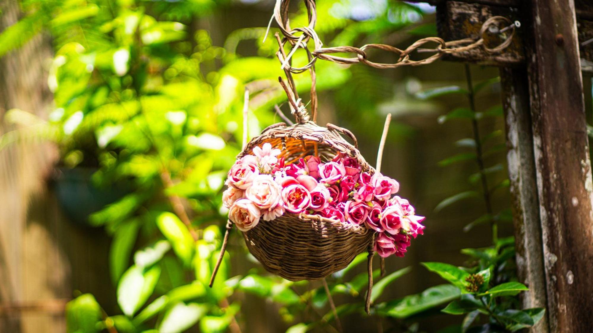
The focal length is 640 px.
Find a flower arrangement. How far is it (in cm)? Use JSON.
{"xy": [320, 196], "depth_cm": 73.8}
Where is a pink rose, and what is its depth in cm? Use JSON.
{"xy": [408, 217], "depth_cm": 76.7}
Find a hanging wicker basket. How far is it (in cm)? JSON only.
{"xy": [306, 230], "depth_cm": 72.7}
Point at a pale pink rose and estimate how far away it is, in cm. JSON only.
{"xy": [264, 192], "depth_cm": 72.0}
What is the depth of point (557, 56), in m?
0.992
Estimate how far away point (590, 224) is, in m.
0.978
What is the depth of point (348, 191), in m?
0.785
